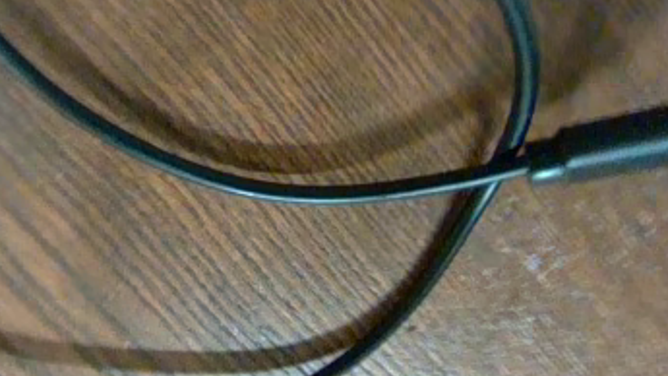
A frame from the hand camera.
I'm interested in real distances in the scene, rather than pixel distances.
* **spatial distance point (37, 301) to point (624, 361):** 12.2 cm
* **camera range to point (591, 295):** 13.5 cm
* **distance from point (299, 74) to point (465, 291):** 5.5 cm
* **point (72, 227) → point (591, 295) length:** 10.4 cm
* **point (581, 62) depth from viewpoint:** 12.1 cm
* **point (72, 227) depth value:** 11.4 cm
